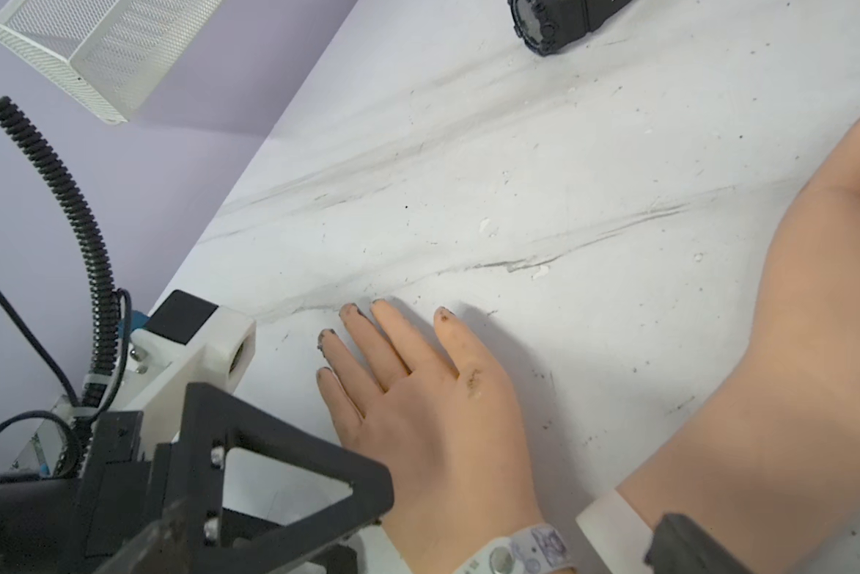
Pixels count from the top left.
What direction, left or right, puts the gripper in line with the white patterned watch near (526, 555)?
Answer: right
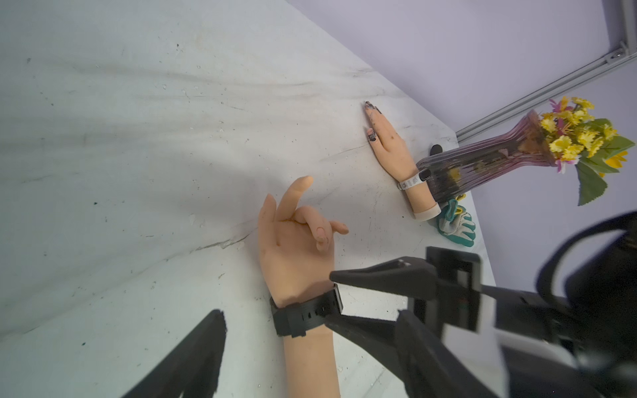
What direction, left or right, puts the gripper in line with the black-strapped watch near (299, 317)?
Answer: left
